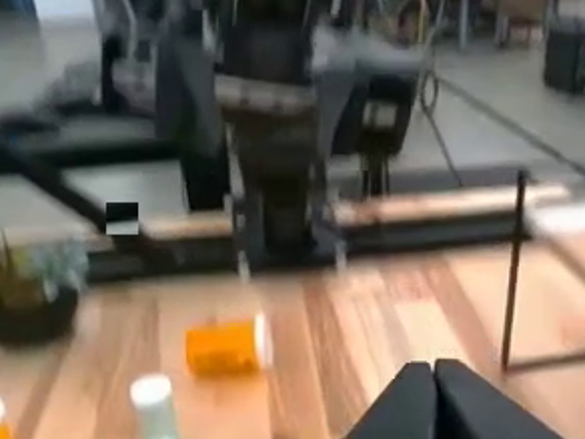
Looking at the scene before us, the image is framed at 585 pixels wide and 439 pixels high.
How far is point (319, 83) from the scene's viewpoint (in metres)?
0.40

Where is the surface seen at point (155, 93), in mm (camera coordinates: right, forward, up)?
(-74, 380, 69)

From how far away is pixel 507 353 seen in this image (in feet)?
1.75

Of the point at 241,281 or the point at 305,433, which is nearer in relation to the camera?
the point at 305,433

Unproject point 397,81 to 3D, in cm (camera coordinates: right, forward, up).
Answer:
(6.6, 40.6, 8.5)

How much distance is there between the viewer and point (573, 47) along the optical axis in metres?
4.44

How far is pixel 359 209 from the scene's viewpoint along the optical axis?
0.85m

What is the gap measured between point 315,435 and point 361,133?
22.6cm

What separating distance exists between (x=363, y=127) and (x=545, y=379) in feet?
0.88

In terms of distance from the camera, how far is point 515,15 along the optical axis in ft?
15.21

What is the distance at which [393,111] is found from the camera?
416 millimetres

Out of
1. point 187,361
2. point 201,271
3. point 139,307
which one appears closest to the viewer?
point 187,361

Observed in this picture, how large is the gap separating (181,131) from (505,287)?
0.42 m

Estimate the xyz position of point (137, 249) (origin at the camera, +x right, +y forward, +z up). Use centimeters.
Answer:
(-17.2, 76.0, -3.6)

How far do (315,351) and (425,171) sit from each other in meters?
2.92

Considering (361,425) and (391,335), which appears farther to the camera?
(391,335)

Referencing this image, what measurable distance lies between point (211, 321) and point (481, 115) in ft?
13.14

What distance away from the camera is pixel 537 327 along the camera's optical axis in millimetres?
582

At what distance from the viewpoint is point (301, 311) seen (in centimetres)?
64.4

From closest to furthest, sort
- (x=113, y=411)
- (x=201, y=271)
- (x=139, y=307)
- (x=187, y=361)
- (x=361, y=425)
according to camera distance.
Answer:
1. (x=361, y=425)
2. (x=113, y=411)
3. (x=187, y=361)
4. (x=139, y=307)
5. (x=201, y=271)

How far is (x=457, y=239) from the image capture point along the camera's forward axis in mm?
749

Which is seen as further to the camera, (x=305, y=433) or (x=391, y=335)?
(x=391, y=335)

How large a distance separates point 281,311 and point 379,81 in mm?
308
